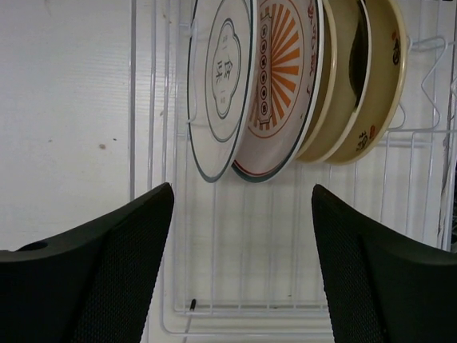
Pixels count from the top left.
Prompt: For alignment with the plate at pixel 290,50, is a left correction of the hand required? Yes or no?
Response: no

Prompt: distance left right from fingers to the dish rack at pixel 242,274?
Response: left 9 millimeters

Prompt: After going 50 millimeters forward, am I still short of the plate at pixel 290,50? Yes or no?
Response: yes

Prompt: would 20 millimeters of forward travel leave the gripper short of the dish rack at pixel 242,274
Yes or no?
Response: yes

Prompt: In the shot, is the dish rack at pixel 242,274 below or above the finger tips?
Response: below

